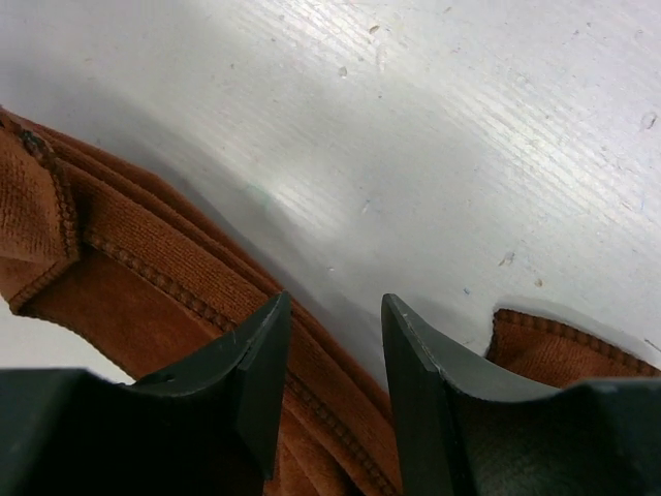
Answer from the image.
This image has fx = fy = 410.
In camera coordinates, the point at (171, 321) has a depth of 179 millimeters.
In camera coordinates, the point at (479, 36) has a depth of 143 millimeters.
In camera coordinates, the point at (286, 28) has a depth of 159 millimeters.
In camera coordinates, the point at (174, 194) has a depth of 175 millimeters.
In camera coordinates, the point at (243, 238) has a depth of 184 millimeters.
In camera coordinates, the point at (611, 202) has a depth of 144 millimeters.
